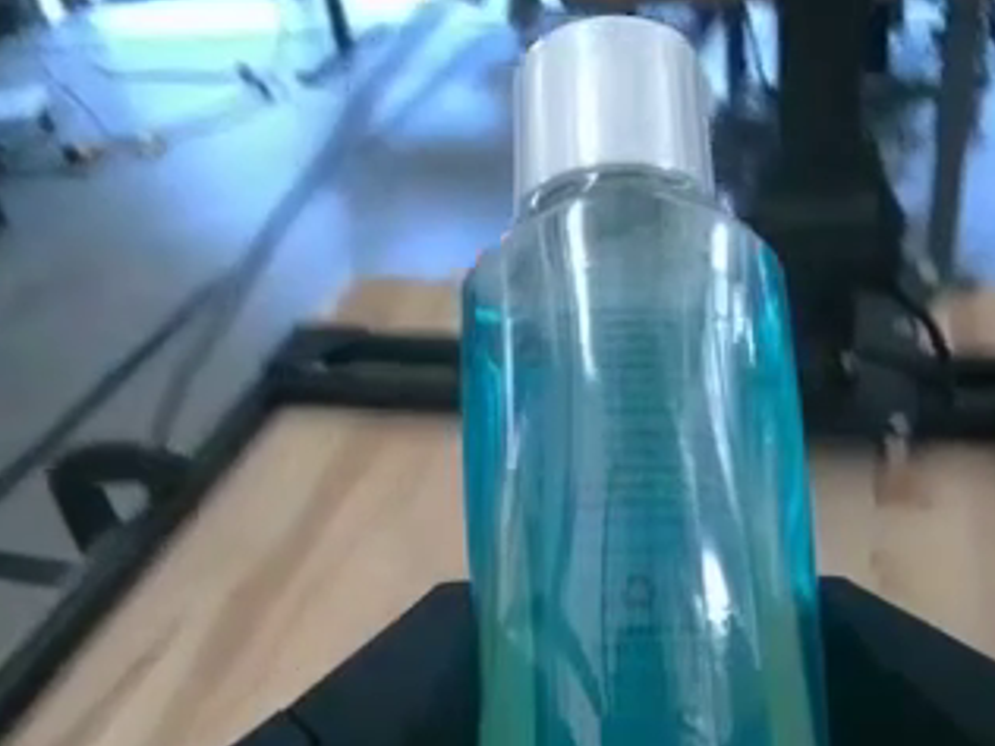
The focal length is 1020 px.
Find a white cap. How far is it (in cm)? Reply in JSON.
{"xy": [609, 80], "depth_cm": 11.1}
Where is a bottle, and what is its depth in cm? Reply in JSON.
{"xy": [631, 413], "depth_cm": 9.6}
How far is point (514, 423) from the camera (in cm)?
10.0
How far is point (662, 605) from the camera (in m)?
0.090
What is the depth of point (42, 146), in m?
4.095
